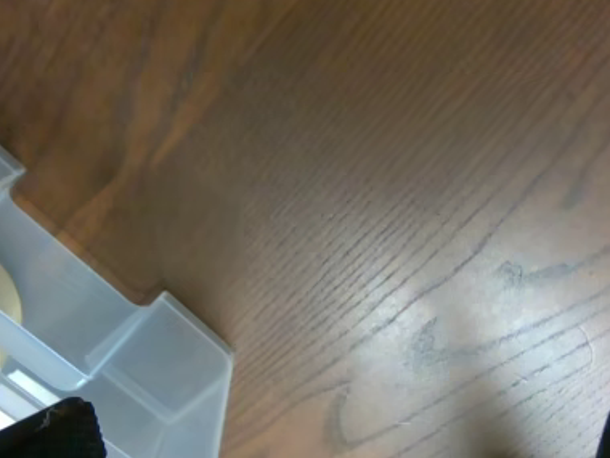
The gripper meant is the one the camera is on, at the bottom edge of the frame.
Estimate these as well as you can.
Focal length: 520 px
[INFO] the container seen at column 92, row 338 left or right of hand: left
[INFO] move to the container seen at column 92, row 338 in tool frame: left by 0.163 m, down by 0.116 m, forward by 0.210 m
